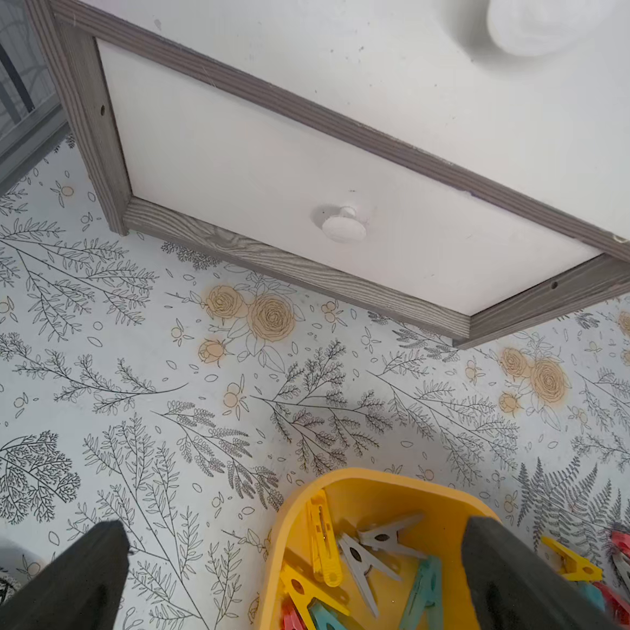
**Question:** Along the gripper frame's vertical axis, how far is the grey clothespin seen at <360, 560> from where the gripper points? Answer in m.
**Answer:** 0.170 down

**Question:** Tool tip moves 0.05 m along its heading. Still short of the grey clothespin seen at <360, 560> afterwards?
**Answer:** yes

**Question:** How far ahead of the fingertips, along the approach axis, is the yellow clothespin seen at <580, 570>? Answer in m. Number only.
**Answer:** 0.122

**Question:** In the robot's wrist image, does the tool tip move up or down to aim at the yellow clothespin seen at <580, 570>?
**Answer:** down

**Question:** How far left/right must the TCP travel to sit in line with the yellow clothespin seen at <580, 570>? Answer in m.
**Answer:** 0.240 to the right

